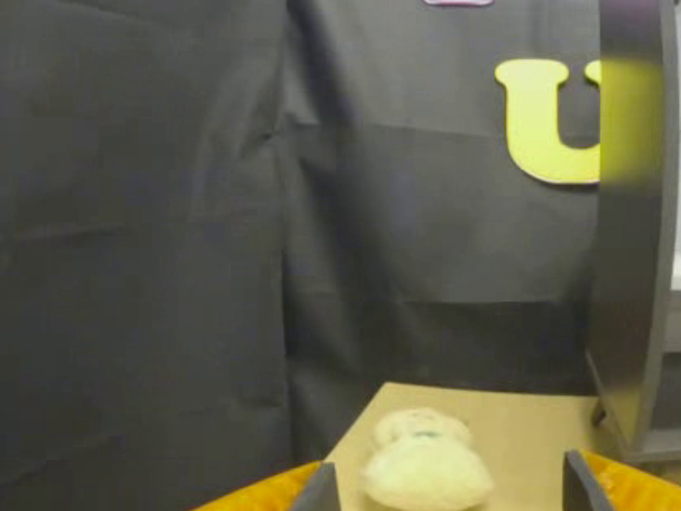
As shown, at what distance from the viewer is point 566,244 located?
102.1 centimetres

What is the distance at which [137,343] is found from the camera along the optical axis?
0.83m

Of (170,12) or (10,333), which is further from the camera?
(170,12)

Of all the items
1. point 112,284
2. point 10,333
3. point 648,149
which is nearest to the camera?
point 648,149

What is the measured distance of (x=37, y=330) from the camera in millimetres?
670

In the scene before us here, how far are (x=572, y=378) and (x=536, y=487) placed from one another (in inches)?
20.66

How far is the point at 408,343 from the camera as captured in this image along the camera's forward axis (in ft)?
3.79

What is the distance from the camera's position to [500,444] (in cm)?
71.0

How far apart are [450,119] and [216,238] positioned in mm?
588

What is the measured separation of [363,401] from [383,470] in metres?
0.66

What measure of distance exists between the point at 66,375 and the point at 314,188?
696mm

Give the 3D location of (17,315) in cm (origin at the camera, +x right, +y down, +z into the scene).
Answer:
(-46.0, 11.1, 64.2)

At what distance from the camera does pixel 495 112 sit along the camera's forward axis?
1110mm

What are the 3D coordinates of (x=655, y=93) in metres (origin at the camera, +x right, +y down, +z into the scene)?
(0.288, -0.166, 0.401)

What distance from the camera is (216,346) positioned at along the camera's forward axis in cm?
98.6

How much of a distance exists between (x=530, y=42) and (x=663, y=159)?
0.89m

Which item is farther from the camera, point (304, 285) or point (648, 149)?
point (304, 285)

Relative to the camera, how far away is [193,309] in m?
0.94

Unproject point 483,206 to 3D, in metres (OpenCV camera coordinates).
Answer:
(0.299, -0.113, 1.067)

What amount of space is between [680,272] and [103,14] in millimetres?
925

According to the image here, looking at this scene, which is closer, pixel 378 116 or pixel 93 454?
pixel 93 454

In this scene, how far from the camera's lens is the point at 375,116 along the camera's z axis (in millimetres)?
1141

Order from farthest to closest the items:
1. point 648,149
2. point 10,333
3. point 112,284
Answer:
point 112,284
point 10,333
point 648,149
